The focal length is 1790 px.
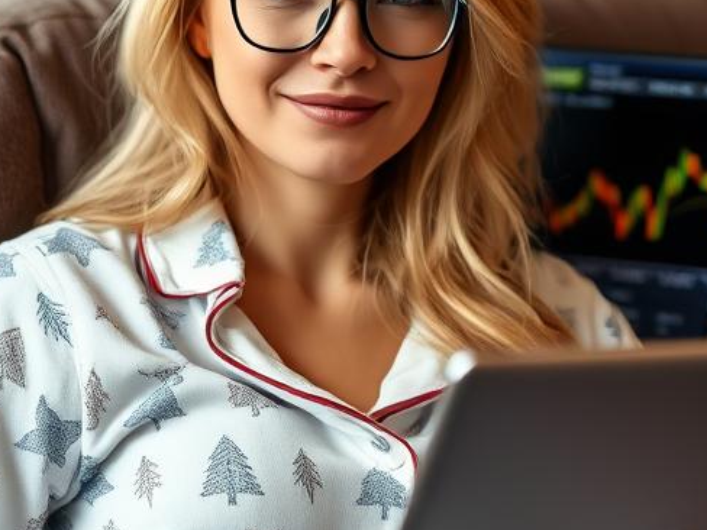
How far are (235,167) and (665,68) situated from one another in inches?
17.9

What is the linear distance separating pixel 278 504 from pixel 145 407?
0.39ft

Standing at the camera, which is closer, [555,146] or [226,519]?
[226,519]

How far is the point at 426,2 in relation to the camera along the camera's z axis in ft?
4.50

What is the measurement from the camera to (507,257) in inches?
60.1

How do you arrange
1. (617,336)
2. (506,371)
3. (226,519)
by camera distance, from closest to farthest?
(506,371) < (226,519) < (617,336)

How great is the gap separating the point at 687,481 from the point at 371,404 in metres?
0.45

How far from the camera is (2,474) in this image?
1.23 m

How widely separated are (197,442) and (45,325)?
0.14m

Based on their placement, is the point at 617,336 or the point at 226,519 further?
the point at 617,336

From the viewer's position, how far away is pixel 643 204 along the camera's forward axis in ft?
5.53

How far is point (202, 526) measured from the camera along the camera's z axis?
4.09 feet

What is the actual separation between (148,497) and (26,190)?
1.01 feet

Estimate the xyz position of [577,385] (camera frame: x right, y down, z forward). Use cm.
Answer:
(11, 6, 90)

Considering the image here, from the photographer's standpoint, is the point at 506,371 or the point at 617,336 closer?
the point at 506,371

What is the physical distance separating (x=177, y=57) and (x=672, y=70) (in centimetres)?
50

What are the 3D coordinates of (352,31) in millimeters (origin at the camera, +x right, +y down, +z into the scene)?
(-1, -173, 1324)

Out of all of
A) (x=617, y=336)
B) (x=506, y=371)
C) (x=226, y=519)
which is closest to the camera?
(x=506, y=371)

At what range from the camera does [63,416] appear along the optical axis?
126cm

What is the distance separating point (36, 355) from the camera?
1.27m

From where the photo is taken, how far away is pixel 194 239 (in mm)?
1373

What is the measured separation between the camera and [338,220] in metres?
1.48

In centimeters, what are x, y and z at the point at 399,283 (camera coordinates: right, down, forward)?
(4, 1, 147)
